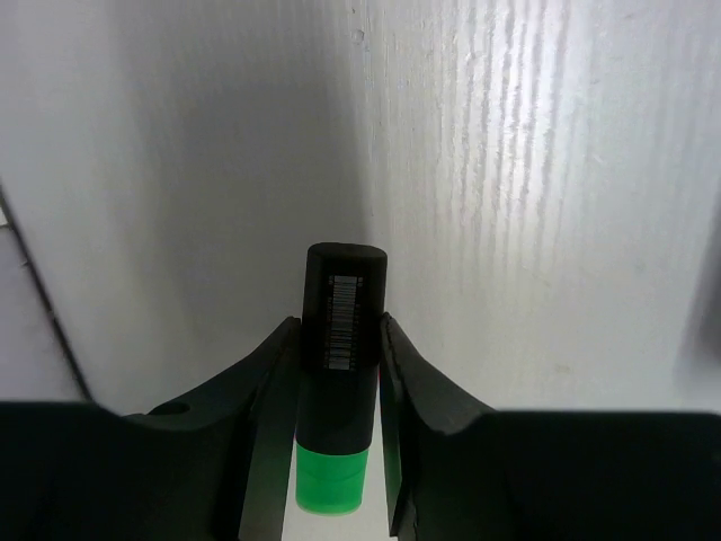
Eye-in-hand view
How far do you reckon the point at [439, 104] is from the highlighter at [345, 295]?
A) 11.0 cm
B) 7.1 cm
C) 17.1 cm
B

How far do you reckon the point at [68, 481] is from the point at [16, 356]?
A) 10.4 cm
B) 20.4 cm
B

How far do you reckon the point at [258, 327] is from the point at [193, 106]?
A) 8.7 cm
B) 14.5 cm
A

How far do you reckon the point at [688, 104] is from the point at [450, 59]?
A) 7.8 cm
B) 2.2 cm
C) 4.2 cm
A

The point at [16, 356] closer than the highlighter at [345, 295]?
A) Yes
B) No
B

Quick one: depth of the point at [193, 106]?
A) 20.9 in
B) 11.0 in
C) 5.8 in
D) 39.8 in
C

